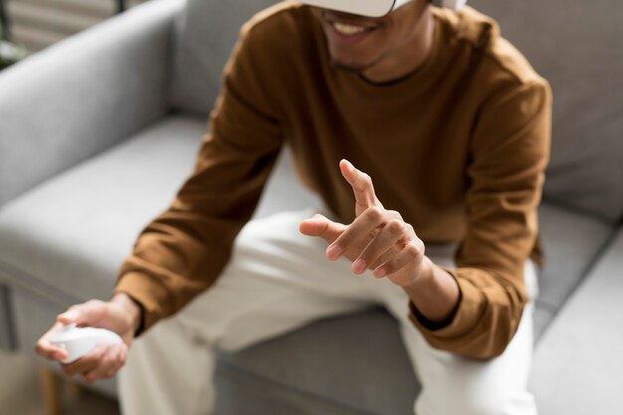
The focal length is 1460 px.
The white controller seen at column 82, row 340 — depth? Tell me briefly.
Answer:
Roughly 2.09 m.
